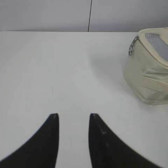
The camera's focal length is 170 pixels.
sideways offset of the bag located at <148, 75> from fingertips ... 17.9 centimetres right
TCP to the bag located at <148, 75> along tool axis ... 28.3 centimetres
